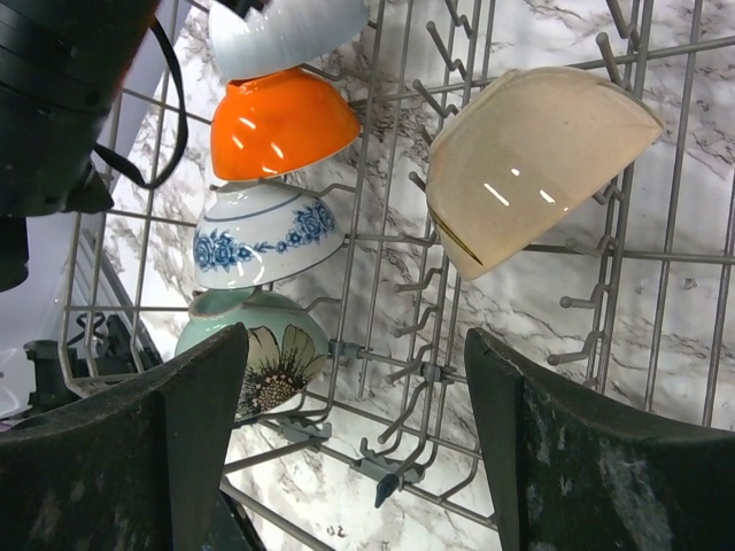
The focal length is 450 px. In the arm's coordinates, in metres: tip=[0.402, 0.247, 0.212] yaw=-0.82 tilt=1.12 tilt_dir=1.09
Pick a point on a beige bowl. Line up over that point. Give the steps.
Beige bowl: pixel (549, 132)
Where the gripper would land: (527, 338)
Error right in the picture: about 0.054 m
Error up in the picture: about 0.080 m
Picture right, in the arm's axes = (cos(yaw), sin(yaw)) = (cos(-0.82), sin(-0.82)) = (0.682, -0.731)
Picture up, in the arm's axes = (-sin(yaw), cos(yaw)) = (0.731, 0.682)
Move = error right * picture right + error up * picture up = 0.054 * (0.682, -0.731) + 0.080 * (0.731, 0.682) = (0.095, 0.015) m
New position = tip + move = (0.402, 0.247) + (0.095, 0.015) = (0.497, 0.262) m
Distance to move = sqrt(0.095^2 + 0.015^2) = 0.096 m
Lined up before moving (within 0.02 m)? 0.096 >= 0.02, so no
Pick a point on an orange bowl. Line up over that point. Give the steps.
Orange bowl: pixel (279, 123)
Where the gripper would land: (527, 338)
Error right in the picture: about -0.120 m
Error up in the picture: about 0.144 m
Picture right, in the arm's axes = (cos(yaw), sin(yaw)) = (cos(-0.82), sin(-0.82)) = (0.682, -0.731)
Picture up, in the arm's axes = (-sin(yaw), cos(yaw)) = (0.731, 0.682)
Move = error right * picture right + error up * picture up = -0.120 * (0.682, -0.731) + 0.144 * (0.731, 0.682) = (0.023, 0.186) m
New position = tip + move = (0.402, 0.247) + (0.023, 0.186) = (0.425, 0.433) m
Distance to move = sqrt(0.023^2 + 0.186^2) = 0.187 m
Lined up before moving (within 0.02 m)? 0.187 >= 0.02, so no
